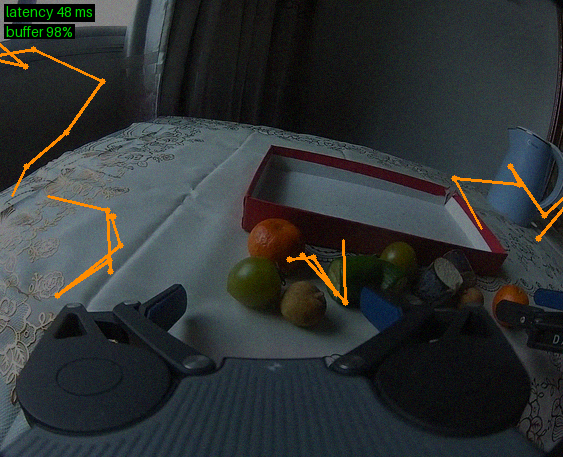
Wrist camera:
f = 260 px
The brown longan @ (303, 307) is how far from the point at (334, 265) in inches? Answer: 1.8
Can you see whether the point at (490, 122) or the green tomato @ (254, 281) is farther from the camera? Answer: point at (490, 122)
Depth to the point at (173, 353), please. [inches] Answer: 2.5
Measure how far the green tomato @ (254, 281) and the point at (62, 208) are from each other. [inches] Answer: 9.1
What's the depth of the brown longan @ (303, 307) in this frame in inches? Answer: 5.9
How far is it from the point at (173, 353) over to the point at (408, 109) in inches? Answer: 50.3
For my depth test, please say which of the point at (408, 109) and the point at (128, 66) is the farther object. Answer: point at (408, 109)
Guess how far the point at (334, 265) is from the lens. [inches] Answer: 7.2
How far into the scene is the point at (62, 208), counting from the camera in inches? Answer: 8.3
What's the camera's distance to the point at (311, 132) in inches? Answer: 51.7
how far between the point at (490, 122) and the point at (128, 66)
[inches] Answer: 54.9
